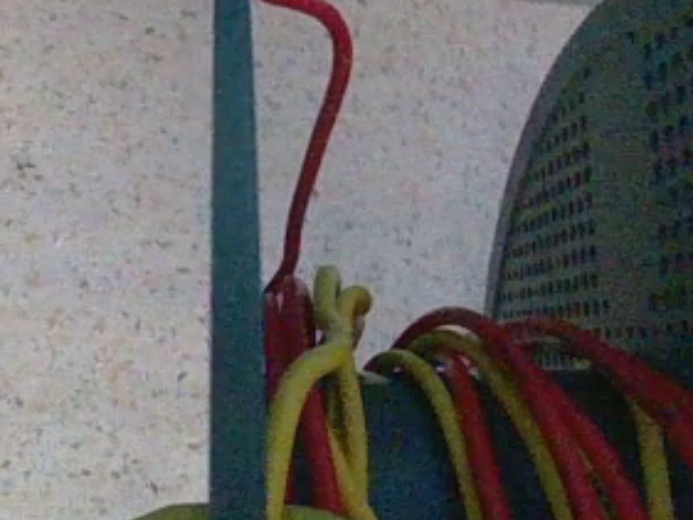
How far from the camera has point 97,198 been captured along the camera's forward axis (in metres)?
0.362

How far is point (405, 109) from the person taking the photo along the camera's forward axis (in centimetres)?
40.6

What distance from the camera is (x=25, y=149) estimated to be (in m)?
0.362

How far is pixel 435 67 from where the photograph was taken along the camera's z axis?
0.417 m

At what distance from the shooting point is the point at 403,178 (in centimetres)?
39.5

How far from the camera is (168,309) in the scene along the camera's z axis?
0.354 m

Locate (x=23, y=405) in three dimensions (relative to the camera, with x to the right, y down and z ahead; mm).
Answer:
(-114, 51, 330)

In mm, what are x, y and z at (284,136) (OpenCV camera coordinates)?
(-26, -50, 390)

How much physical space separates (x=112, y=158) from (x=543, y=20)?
204 millimetres

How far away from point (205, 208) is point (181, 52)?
7.1cm

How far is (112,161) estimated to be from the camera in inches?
14.50

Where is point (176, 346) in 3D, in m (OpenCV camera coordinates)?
(-0.063, 0.031, 0.350)

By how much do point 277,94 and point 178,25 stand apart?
5.1 cm

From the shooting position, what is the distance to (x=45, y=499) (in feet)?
1.057

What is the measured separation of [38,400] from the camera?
332mm

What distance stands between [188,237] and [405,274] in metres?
0.086
